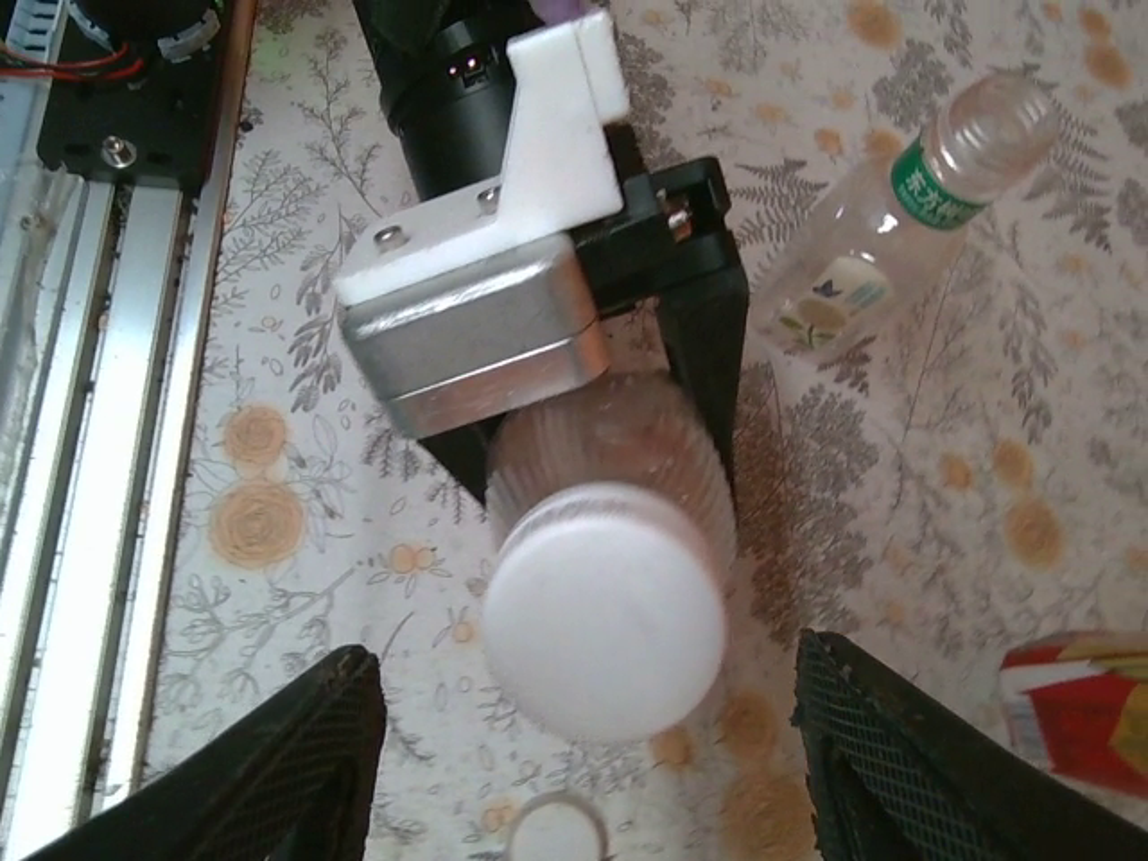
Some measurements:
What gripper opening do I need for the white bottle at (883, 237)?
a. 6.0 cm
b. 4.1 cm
a
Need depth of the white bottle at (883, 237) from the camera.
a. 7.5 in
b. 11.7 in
b
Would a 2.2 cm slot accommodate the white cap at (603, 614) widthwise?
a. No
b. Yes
a
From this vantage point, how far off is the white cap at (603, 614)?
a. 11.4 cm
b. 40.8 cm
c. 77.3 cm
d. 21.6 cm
a
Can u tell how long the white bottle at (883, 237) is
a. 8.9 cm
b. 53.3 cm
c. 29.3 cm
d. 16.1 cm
d
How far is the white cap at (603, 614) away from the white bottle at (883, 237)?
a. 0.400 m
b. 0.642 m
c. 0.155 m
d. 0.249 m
d
